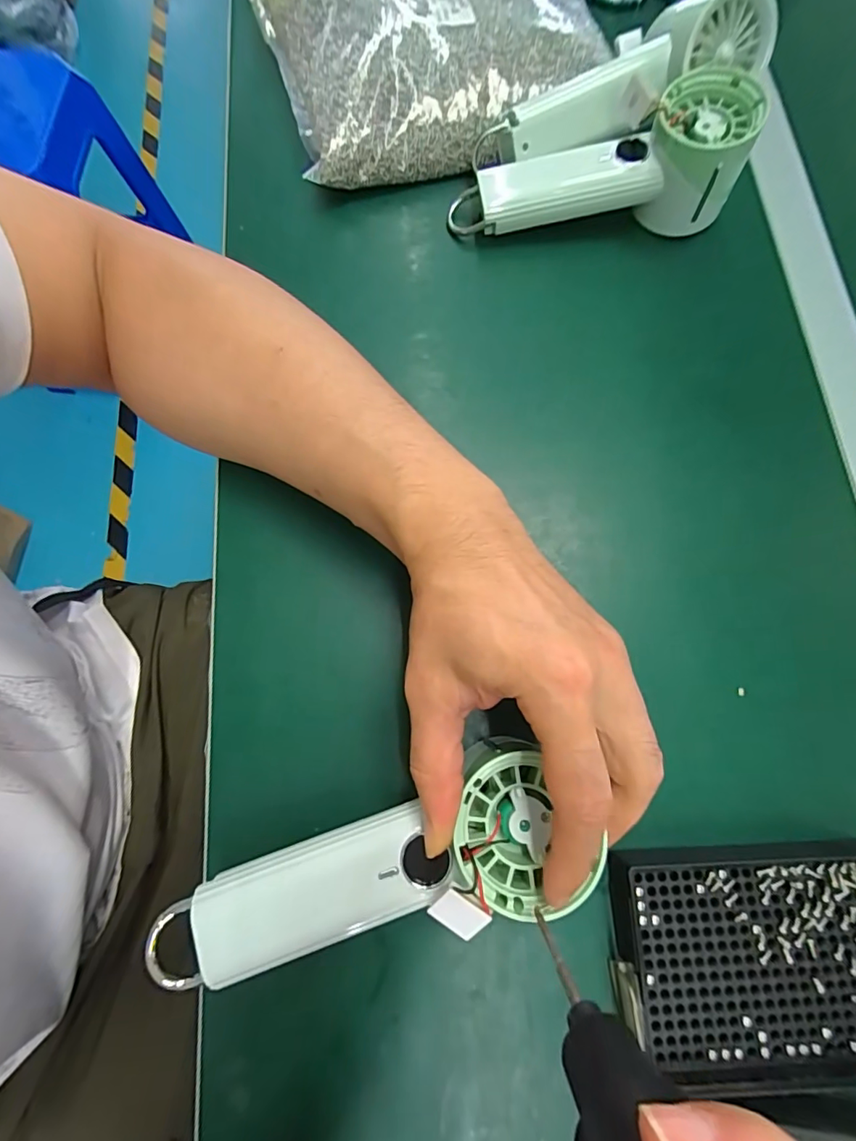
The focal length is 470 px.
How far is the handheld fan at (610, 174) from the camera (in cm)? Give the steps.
Endpoints: (448, 232), (763, 89)
Physical span ≈ 23.4 cm
Apparent span = √((763 − 448)² + (232 − 89)²) = 346 px
Depth = focal length × physical span ÷ apparent span = 470 × 23.4 ÷ 346 = 31.8 cm
